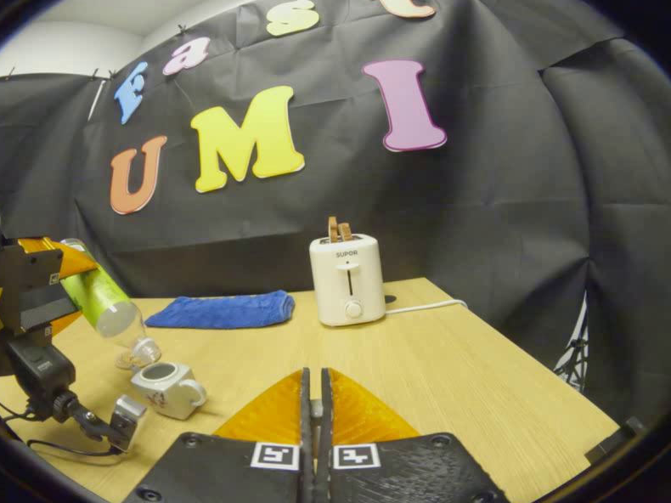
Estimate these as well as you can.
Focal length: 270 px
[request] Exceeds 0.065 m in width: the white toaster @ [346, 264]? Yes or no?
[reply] yes
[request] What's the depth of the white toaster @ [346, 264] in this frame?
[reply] around 0.454 m
